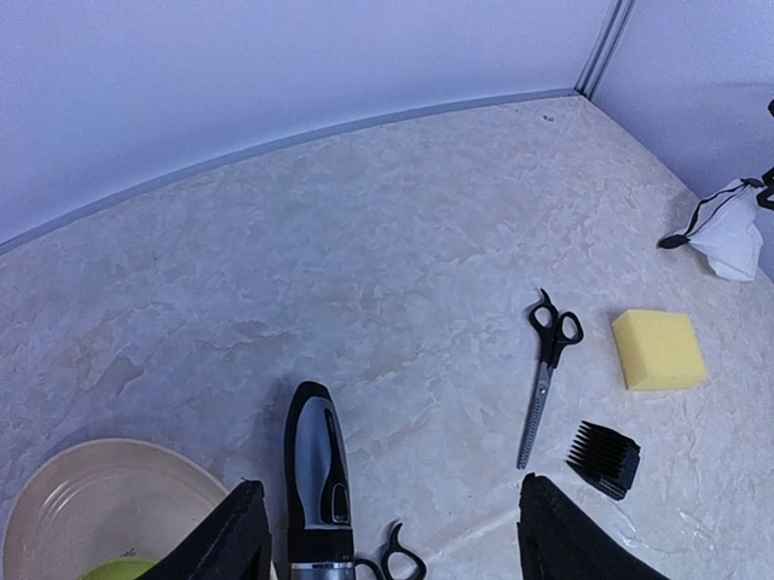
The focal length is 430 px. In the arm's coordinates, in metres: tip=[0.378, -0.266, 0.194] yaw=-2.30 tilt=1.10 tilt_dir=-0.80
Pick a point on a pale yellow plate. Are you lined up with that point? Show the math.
Pale yellow plate: at (109, 500)
Where the gripper would land if lowered vertically: (355, 538)
Offset right in the image: about -0.167 m
Offset up in the image: about 0.005 m
Image right, in the arm's axes = (cos(yaw), sin(yaw)) = (cos(-2.30), sin(-2.30)) = (-0.666, -0.746)
Image up, in the arm's axes = (-sin(yaw), cos(yaw)) = (0.746, -0.666)
Move = offset right * image right + offset up * image up = -0.167 * (-0.666, -0.746) + 0.005 * (0.746, -0.666) = (0.115, 0.121) m
Target = tip + move = (0.378, -0.266) + (0.115, 0.121) = (0.493, -0.145) m
Length of the move = sqrt(0.115^2 + 0.121^2) = 0.167 m
Lined up (within 0.02 m)? 0.167 >= 0.02, so no
